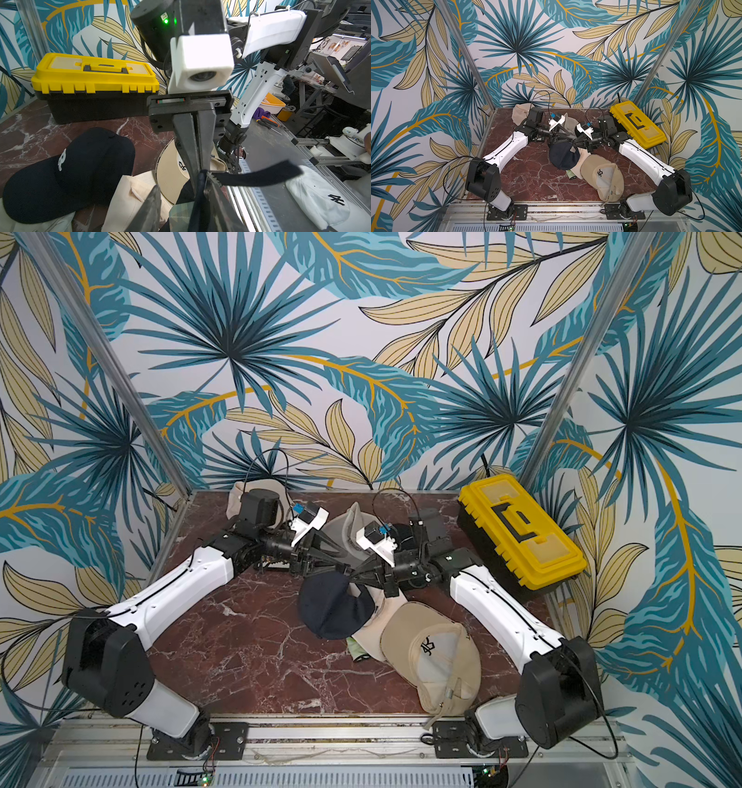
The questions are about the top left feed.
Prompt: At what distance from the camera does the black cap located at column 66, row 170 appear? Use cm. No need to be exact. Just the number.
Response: 28

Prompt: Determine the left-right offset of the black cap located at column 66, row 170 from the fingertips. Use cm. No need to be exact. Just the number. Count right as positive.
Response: -26

